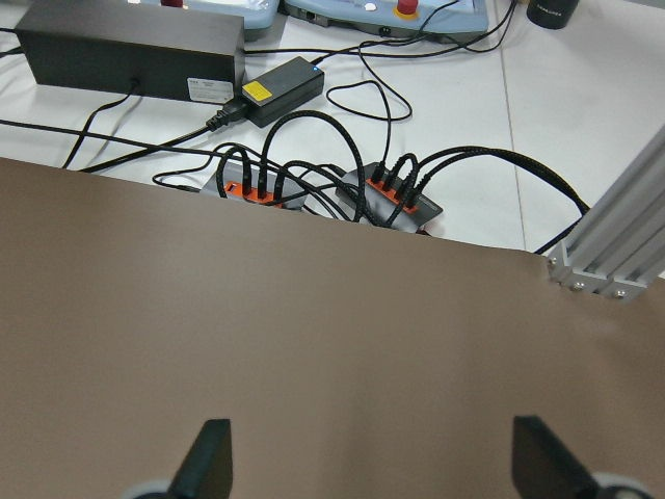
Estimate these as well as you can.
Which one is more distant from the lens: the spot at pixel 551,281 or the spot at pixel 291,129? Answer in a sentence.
Between the spot at pixel 551,281 and the spot at pixel 291,129, the more distant from the lens is the spot at pixel 291,129.
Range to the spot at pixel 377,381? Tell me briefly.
The depth of the spot at pixel 377,381 is 317 mm.
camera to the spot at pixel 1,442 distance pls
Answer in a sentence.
Relative to the camera, the spot at pixel 1,442 sits at a depth of 263 mm.
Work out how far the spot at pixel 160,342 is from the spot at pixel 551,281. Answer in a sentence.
The spot at pixel 160,342 and the spot at pixel 551,281 are 298 mm apart.
